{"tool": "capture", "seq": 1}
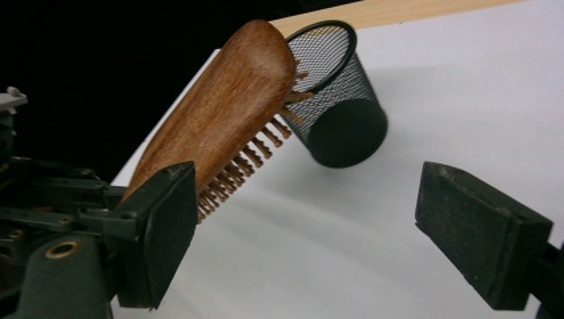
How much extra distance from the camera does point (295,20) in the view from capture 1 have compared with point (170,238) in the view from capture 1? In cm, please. roughly 46.7 centimeters
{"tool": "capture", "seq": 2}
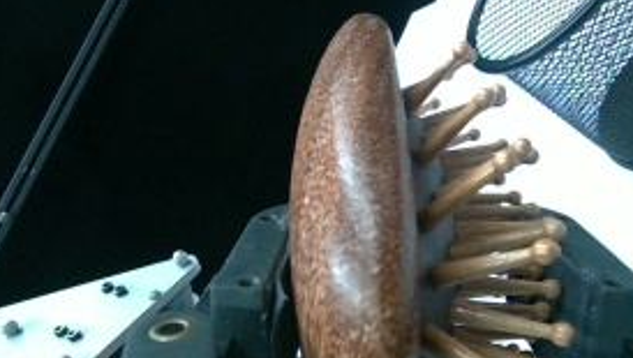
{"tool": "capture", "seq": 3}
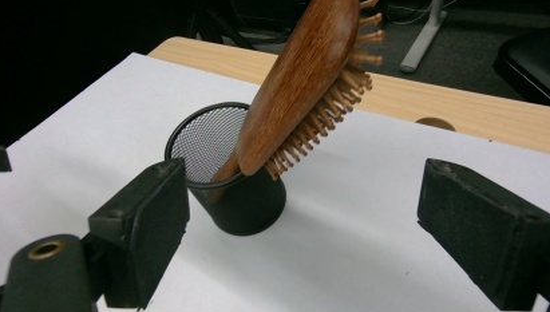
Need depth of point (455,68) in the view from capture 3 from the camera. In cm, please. roughly 125.5 centimeters
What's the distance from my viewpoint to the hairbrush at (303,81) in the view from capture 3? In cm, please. roughly 13.0 centimeters
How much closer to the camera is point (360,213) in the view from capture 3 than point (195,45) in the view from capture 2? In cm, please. 102.8 centimeters
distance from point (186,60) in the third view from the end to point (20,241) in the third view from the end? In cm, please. roughly 133.5 centimeters
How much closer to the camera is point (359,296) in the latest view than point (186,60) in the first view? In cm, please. 112.2 centimeters
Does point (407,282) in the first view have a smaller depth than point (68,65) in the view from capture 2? yes
